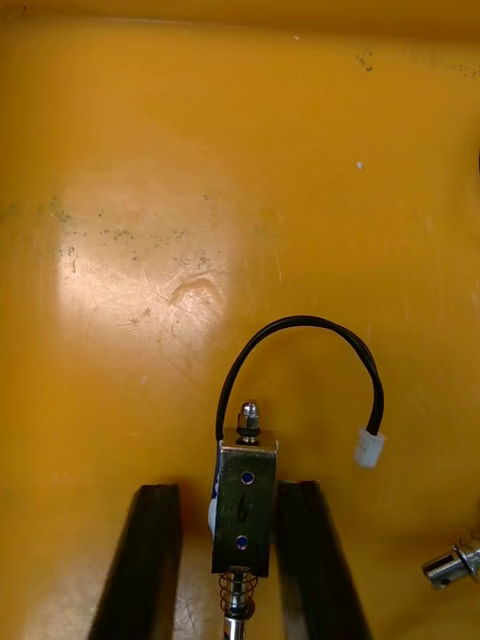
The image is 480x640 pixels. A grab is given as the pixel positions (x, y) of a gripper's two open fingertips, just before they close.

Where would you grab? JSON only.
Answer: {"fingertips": [[174, 425], [415, 450]]}

